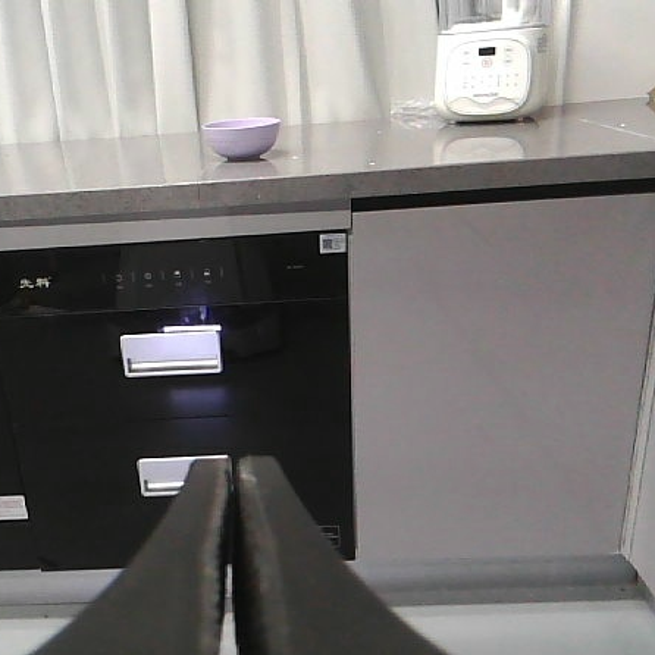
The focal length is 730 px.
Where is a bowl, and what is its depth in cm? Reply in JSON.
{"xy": [244, 138], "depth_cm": 116.6}
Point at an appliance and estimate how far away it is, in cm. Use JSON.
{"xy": [492, 59], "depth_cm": 131.2}
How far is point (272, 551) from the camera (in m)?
0.087
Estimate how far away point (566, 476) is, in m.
1.237
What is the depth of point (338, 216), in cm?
108.6
